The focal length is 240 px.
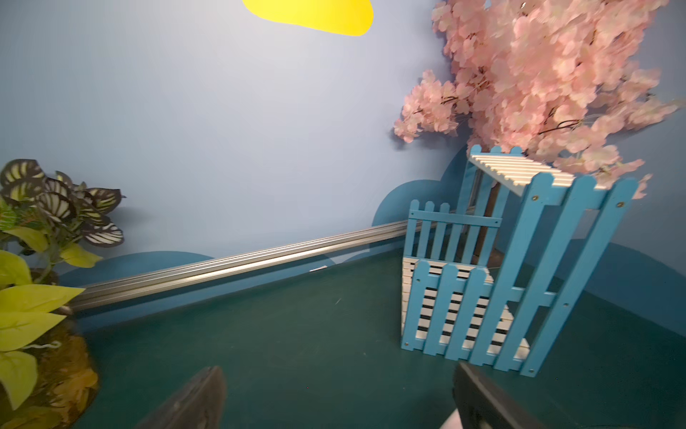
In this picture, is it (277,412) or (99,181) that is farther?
(99,181)

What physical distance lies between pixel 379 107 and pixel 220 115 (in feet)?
1.139

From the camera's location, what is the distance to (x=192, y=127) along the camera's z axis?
1.368ft

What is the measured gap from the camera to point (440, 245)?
0.546m

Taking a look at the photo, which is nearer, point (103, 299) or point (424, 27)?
point (103, 299)

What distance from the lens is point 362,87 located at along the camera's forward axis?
0.531 metres

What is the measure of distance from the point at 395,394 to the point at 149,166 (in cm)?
51.6

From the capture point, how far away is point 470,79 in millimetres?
557

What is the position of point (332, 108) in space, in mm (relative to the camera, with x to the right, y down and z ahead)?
(-16, -240, 518)

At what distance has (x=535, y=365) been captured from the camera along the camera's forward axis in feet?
1.155

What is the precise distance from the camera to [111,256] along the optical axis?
42.7cm

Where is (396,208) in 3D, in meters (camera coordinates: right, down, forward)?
(0.168, -0.052, 0.710)

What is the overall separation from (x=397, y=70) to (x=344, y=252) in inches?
16.69

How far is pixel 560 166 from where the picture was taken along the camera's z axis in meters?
0.449

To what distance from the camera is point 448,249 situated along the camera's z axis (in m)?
0.537

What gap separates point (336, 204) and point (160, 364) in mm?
439

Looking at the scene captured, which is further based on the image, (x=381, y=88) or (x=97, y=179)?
(x=381, y=88)
